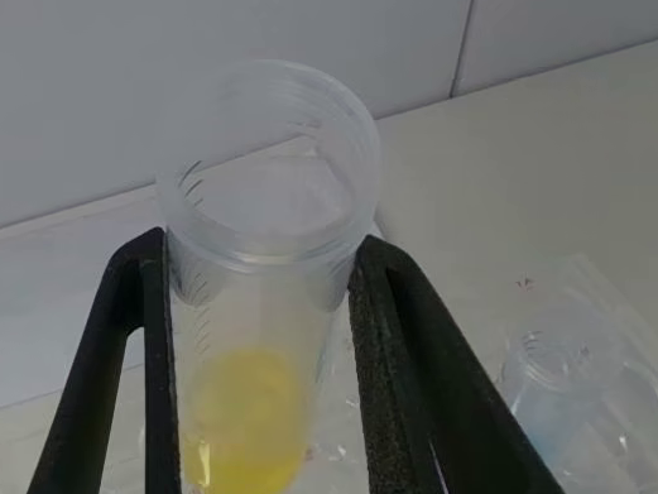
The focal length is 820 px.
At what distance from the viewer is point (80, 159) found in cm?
42.8

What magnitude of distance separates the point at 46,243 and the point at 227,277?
33.8 centimetres

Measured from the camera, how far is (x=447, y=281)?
1.396ft

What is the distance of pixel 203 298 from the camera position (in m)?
0.120

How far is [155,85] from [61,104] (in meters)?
0.050

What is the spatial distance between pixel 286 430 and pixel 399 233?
305 millimetres

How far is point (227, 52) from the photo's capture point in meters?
0.423

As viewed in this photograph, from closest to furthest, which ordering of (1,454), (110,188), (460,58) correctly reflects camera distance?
(1,454), (110,188), (460,58)

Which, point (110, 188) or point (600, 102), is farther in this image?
point (600, 102)

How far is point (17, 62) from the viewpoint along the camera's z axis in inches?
14.55

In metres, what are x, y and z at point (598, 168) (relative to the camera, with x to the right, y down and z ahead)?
(0.147, -0.043, 0.488)

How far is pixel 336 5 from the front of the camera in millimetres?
435

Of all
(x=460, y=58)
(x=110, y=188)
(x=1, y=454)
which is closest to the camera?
(x=1, y=454)

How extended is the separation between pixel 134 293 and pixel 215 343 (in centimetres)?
1.6

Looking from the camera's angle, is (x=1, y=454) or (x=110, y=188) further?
(x=110, y=188)

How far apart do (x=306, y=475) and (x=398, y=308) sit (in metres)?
0.246

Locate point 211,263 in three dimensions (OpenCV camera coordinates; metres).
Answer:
(-0.017, 0.002, 0.113)

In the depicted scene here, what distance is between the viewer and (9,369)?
0.369 m

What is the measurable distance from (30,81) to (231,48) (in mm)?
104

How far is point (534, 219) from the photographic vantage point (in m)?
0.458

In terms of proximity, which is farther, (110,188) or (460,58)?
(460,58)

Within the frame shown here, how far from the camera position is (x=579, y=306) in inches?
16.59

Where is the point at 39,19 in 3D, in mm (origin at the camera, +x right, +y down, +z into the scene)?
(-133, -104, 361)
